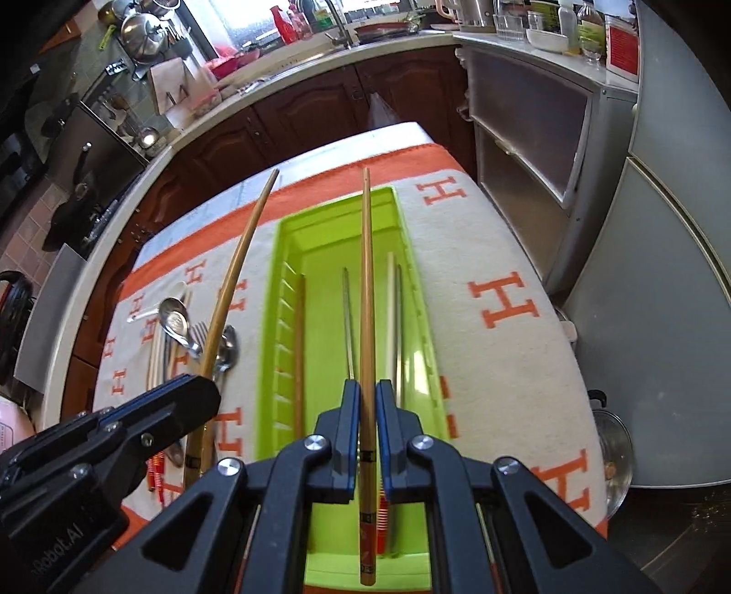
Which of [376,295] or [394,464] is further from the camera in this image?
[376,295]

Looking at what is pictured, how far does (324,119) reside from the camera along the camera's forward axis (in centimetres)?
78.6

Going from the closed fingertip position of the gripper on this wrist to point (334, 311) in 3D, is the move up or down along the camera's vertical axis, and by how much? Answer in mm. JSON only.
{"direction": "up", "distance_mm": 40}

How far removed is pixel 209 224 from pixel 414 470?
48.8 centimetres

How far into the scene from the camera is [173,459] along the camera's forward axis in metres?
0.21

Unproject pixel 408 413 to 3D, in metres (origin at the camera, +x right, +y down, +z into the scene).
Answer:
(0.016, 0.037, 0.100)

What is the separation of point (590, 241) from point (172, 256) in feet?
2.96

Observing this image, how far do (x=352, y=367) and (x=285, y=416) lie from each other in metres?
0.06

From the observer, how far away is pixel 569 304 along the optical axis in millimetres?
623

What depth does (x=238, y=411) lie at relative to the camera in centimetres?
22.1

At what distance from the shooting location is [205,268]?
0.34 meters

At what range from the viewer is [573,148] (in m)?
0.37

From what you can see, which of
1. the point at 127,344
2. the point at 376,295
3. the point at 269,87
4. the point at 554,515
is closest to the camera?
the point at 554,515

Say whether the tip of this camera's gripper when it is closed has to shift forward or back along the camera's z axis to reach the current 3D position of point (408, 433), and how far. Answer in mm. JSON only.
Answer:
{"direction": "back", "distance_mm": 42}

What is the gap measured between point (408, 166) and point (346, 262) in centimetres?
16.8

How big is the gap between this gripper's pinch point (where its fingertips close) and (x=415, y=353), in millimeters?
79

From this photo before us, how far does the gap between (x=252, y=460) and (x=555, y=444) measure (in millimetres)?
229

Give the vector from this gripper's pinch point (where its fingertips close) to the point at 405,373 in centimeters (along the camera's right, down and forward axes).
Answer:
(2.6, 0.5, 6.6)

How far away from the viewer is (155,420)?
0.223ft

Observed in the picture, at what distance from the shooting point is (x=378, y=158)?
344 millimetres

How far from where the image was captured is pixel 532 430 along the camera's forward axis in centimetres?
15.0

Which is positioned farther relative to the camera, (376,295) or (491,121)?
(491,121)

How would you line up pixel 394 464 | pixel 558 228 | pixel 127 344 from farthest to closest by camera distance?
pixel 558 228 → pixel 127 344 → pixel 394 464

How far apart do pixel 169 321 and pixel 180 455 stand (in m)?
0.17

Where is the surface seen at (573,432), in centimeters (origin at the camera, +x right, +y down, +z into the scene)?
(14.0, 8.0, 13.8)

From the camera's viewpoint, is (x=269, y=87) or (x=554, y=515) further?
(x=269, y=87)

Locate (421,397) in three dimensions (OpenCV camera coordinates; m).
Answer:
(0.038, 0.056, 0.183)
